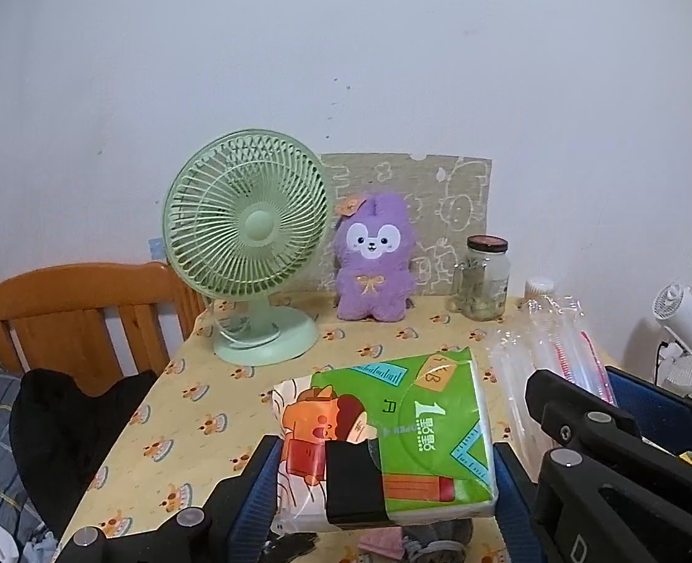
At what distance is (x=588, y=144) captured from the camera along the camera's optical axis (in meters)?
0.627

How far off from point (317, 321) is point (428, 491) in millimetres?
589

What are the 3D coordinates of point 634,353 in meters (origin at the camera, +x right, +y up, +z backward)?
(0.746, -0.158, -0.774)

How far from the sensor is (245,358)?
544mm

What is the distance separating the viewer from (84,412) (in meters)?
0.713

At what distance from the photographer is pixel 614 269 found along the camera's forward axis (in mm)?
709

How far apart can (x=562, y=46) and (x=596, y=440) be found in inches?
31.48

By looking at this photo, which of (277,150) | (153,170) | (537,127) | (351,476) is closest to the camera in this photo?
(351,476)

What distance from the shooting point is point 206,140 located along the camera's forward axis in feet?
2.187

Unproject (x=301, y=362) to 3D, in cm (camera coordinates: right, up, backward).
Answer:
(-6.6, -11.6, -54.2)

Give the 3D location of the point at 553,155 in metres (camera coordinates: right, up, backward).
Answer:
(0.395, 0.265, -0.645)

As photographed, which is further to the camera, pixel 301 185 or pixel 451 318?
pixel 451 318

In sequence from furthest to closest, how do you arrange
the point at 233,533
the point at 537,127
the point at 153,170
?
the point at 153,170
the point at 537,127
the point at 233,533

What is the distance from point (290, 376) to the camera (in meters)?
0.509

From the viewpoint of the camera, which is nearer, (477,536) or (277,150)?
(477,536)

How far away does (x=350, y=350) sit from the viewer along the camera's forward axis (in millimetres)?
569

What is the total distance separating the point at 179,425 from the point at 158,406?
0.189ft

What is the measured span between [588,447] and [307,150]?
1.466 ft

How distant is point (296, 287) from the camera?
30.10 inches

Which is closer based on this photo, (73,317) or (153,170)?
(153,170)

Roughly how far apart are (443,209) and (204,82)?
20.62 inches

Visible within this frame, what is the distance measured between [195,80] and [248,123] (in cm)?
15.1

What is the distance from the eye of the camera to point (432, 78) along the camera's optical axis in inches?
24.26
